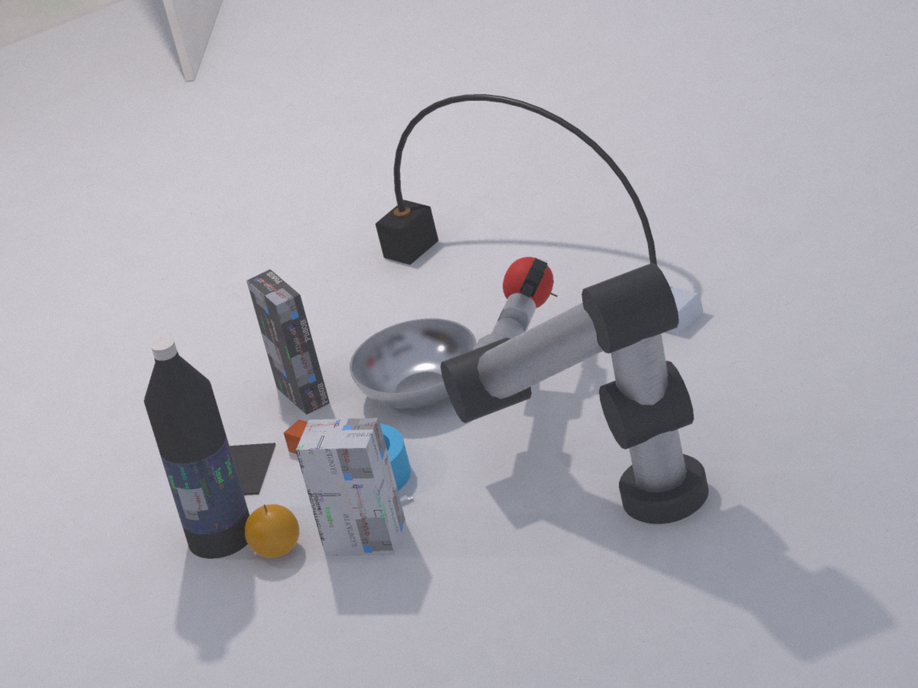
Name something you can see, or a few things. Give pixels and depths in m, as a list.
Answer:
- bottle (195, 454): 4.315 m

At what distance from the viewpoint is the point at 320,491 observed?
4.301 m

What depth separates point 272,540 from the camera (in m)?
4.343

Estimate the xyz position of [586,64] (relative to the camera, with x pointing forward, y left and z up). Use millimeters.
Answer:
(5277, -197, 432)

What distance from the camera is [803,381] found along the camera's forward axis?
4.468 m

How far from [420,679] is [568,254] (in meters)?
0.917

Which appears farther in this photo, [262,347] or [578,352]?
[262,347]

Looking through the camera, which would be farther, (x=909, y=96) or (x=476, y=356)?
(x=909, y=96)

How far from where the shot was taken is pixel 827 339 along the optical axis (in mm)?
4536

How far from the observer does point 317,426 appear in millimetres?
4304

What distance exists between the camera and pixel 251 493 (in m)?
4.507

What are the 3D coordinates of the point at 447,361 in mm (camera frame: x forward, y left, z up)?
(4367, 15, -22)

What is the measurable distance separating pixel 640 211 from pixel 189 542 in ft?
2.555

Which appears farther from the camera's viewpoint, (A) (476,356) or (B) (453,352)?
(B) (453,352)

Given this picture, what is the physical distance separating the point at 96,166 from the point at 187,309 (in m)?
0.493

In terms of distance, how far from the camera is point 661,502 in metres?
4.257

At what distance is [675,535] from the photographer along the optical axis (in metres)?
4.252

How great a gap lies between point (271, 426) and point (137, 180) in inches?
30.19
